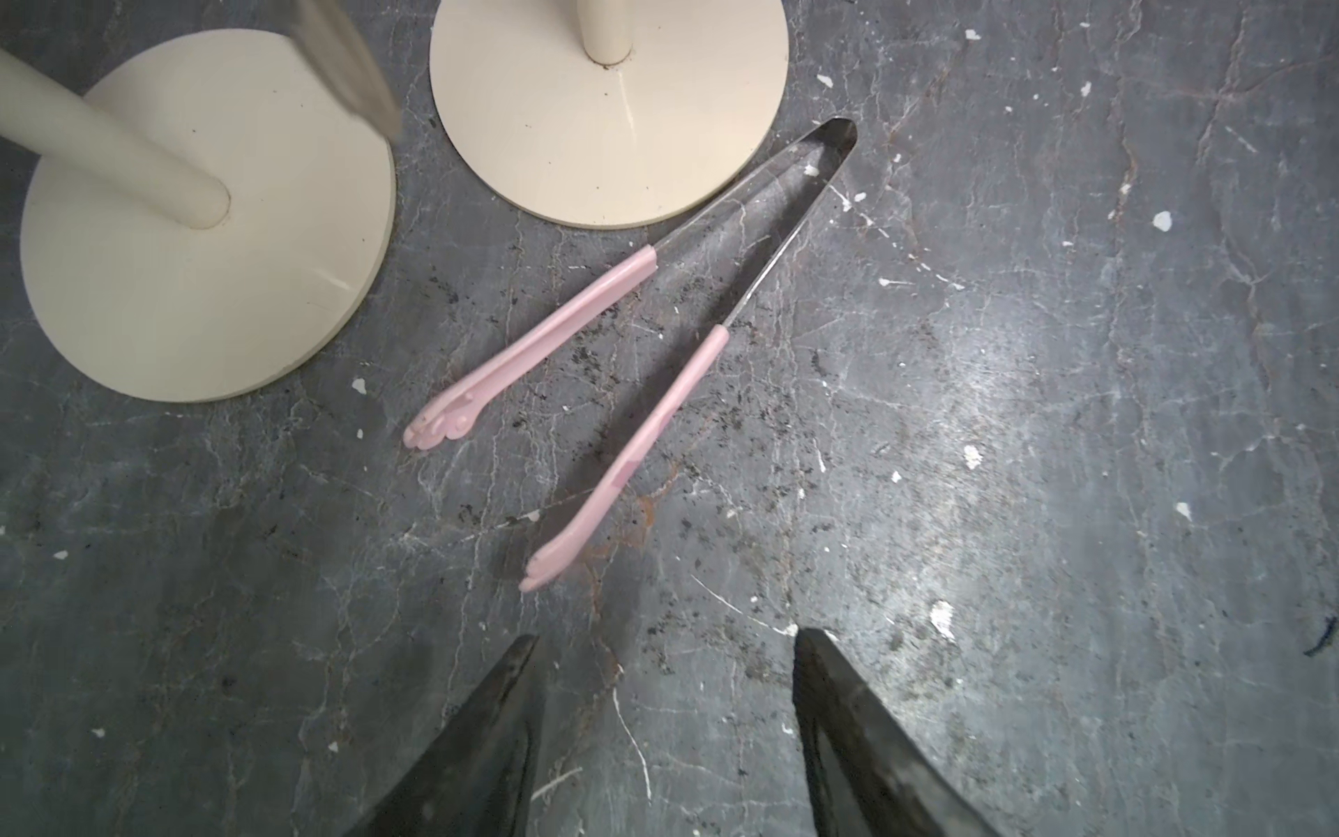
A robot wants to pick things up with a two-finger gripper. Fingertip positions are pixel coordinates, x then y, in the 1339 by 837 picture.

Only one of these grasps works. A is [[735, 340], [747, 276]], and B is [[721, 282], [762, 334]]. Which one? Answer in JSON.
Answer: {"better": "B", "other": "too_narrow"}

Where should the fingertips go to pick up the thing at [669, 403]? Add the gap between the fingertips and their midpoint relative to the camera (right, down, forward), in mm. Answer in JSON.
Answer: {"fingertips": [[653, 357], [716, 414]], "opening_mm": 29, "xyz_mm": [6, -5, 163]}

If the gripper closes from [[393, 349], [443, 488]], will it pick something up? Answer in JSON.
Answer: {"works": false, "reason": "off_balance"}

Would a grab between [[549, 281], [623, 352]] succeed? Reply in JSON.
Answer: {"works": true}

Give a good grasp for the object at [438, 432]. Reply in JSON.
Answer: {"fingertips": [[579, 273], [625, 335]]}

